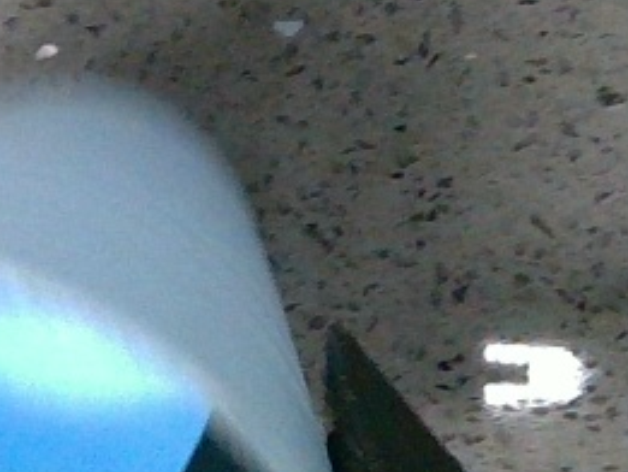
Where along the depth axis is point x=294, y=121, counting from the camera? Answer in a sentence.
Answer: Point x=294, y=121 lies at roughly 14.5 cm from the camera.
Where along the depth axis is point x=78, y=44, counting from the camera? Answer in a sentence.
Answer: Point x=78, y=44 lies at roughly 14.4 cm from the camera.
Where along the depth axis is point x=571, y=189, counting from the camera? Answer in a sentence.
Answer: Point x=571, y=189 lies at roughly 14.7 cm from the camera.
Where along the depth axis is point x=511, y=381, counting from the camera? Answer in a sentence.
Answer: Point x=511, y=381 lies at roughly 15.1 cm from the camera.
